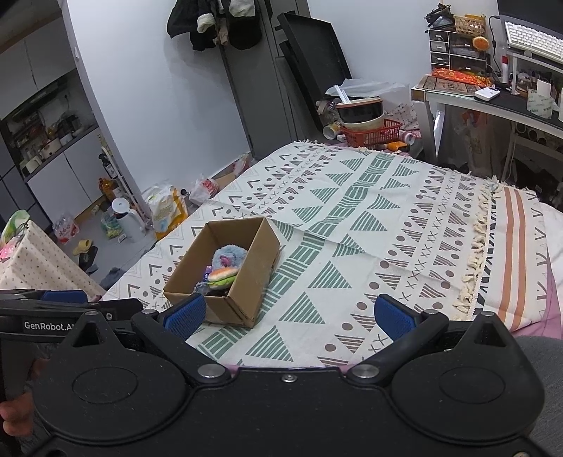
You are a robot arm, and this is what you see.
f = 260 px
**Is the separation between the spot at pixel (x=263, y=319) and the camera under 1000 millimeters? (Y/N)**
Y

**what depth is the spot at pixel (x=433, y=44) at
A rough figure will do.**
around 644 millimeters

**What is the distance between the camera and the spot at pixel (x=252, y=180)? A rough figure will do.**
around 828 millimeters

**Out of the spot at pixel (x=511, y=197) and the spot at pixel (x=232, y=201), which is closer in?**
the spot at pixel (x=511, y=197)

